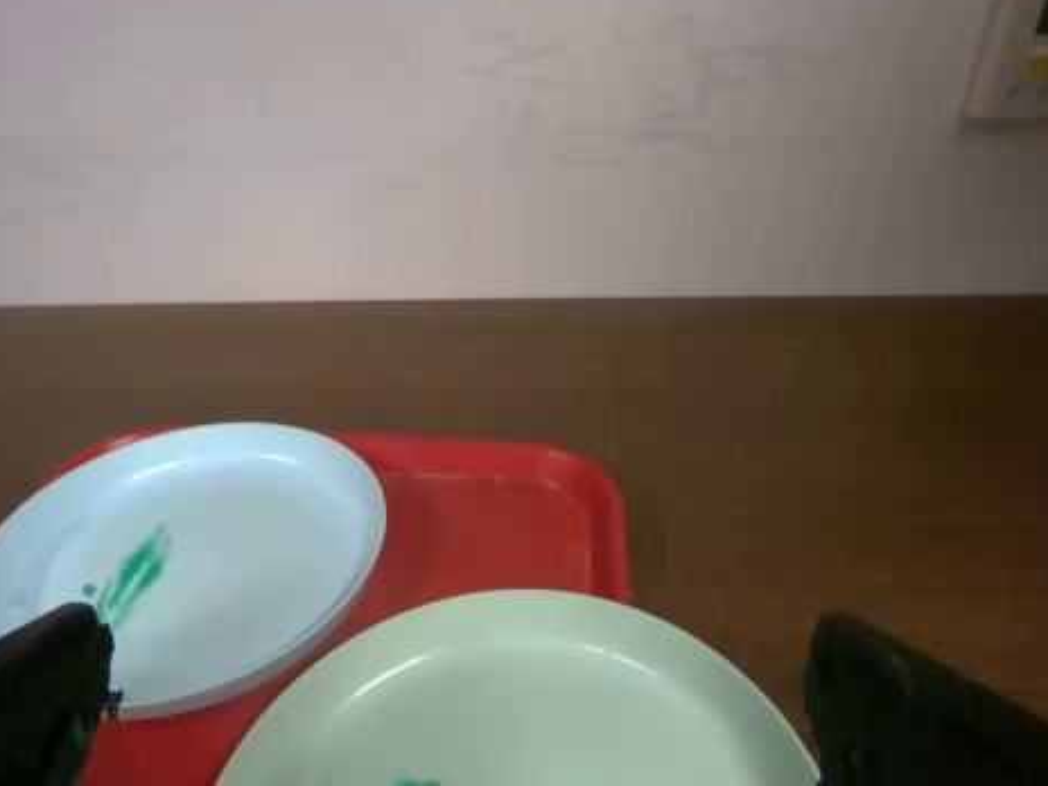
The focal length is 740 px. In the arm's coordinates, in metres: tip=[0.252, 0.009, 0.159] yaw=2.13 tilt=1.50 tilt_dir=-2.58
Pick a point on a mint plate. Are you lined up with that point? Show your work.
Mint plate: pixel (529, 690)
Going straight down, the gripper lands: below the picture
Offset right in the picture ≈ 0.021 m
Offset up in the picture ≈ 0.117 m
Picture right, in the arm's axes = (cos(yaw), sin(yaw)) = (cos(2.13), sin(2.13)) = (-0.531, 0.848)
Picture up, in the arm's axes = (-sin(yaw), cos(yaw)) = (-0.848, -0.531)
Move = offset right × picture right + offset up × picture up = 0.021 × (-0.531, 0.848) + 0.117 × (-0.848, -0.531) = (-0.110, -0.044) m
Goal = tip + move = (0.252, 0.009) + (-0.110, -0.044) = (0.142, -0.035) m
Distance to move = √((-0.110)² + (-0.044)²) = 0.118 m
Lined up (within 0.02 m)? 0.118 ≥ 0.02, so no
